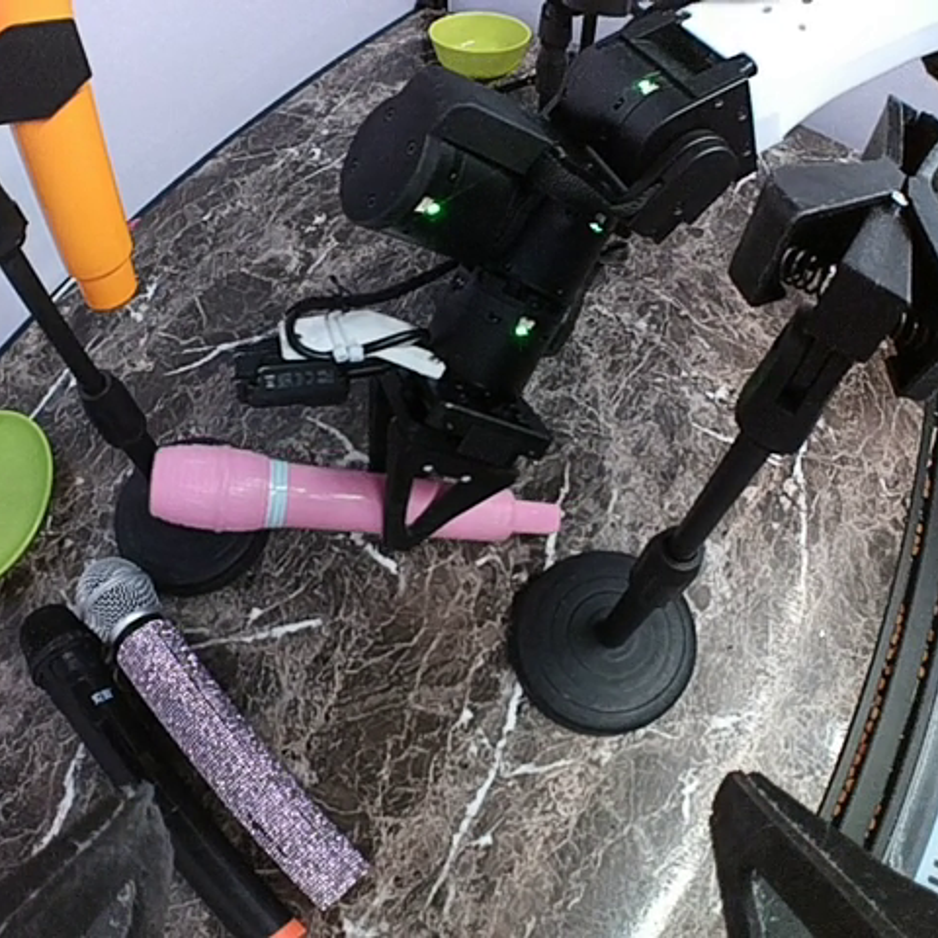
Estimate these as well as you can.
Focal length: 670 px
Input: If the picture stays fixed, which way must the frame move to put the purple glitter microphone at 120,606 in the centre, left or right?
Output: Left
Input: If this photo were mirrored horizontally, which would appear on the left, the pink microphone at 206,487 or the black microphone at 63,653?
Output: The pink microphone
